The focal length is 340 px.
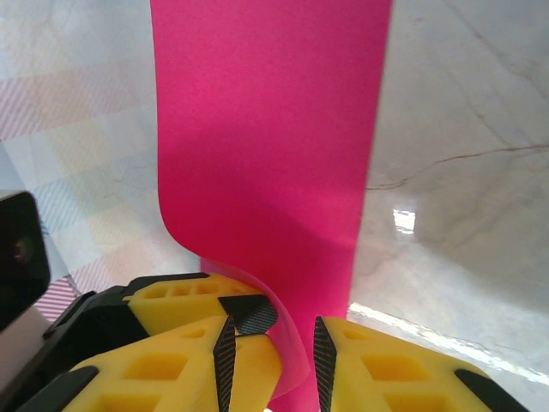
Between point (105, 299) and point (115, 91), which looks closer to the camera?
point (105, 299)

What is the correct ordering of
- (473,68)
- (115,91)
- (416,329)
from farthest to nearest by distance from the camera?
(115,91), (416,329), (473,68)

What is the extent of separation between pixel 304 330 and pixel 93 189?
0.734 feet

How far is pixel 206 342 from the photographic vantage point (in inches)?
2.91

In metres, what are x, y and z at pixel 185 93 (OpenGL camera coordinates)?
(-0.036, 0.048, -0.143)

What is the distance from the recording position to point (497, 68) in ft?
0.226

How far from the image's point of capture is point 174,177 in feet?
0.583

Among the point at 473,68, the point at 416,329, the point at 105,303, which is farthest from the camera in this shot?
the point at 105,303

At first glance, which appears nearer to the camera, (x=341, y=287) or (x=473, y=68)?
(x=473, y=68)

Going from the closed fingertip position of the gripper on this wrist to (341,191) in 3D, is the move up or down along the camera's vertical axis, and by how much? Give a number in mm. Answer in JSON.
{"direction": "up", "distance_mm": 40}

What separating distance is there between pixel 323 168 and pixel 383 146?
0.88 inches

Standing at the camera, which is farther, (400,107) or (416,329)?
(416,329)

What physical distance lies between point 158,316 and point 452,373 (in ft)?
0.389

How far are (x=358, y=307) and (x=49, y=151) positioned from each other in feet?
1.117

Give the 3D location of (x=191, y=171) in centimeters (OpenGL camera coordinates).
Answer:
(-3.8, 1.8, -16.5)

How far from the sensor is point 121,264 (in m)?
0.331

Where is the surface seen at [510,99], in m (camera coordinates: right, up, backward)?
(0.050, 0.022, -0.070)

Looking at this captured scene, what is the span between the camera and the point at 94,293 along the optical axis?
0.181 meters

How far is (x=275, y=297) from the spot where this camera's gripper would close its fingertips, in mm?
63

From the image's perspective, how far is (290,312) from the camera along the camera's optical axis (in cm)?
15.9

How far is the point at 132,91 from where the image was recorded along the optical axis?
6.83 inches

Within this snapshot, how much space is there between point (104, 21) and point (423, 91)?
0.157m

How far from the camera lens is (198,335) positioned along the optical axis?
8.0cm

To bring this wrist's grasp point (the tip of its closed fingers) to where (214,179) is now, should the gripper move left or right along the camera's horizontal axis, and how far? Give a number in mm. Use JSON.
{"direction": "left", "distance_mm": 27}

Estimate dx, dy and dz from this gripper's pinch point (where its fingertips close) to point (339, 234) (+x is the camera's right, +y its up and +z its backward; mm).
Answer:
(23, 25, -26)

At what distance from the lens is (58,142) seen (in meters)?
0.298
